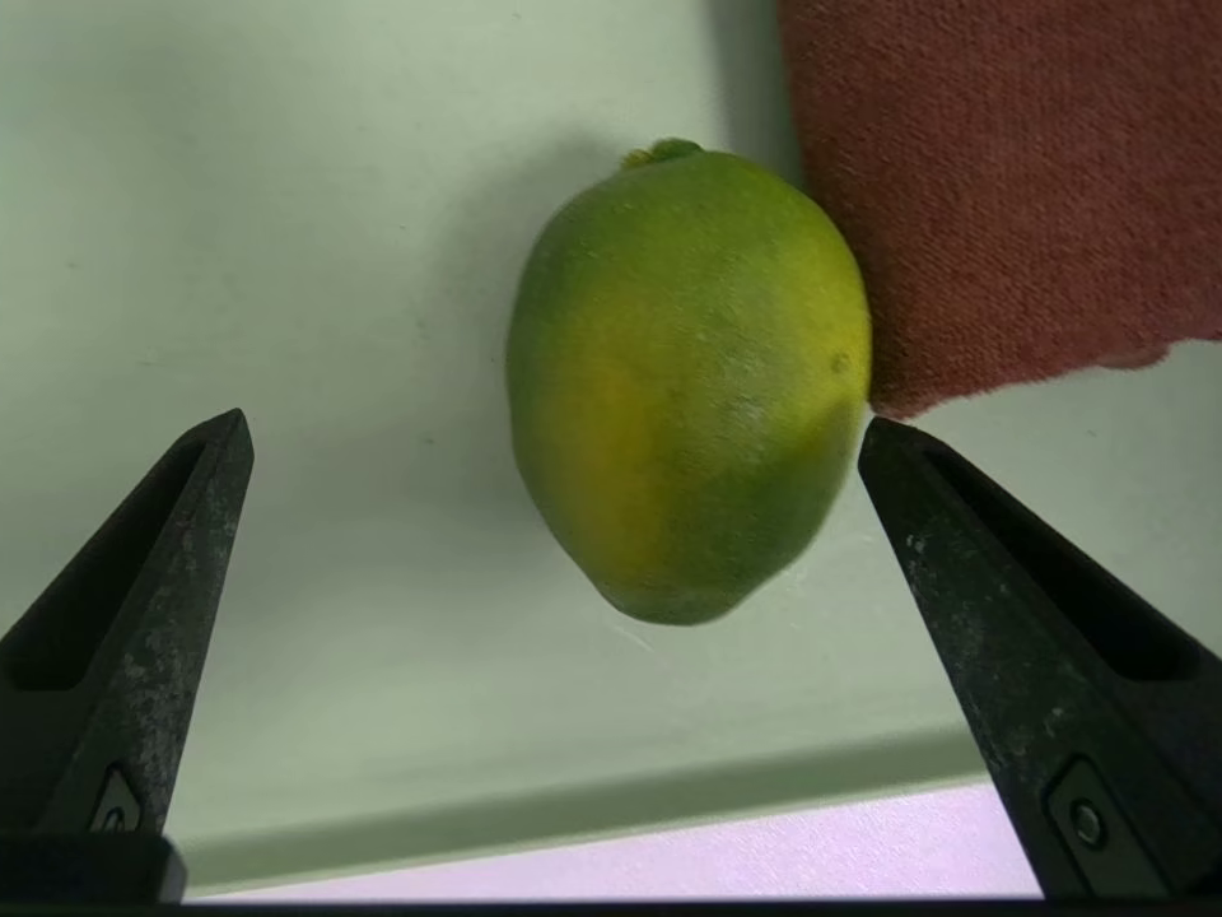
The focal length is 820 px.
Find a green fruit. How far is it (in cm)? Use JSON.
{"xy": [689, 383], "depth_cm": 12.5}
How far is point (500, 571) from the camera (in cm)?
19.4
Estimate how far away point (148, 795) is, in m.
0.082
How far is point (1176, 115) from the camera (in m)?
0.124
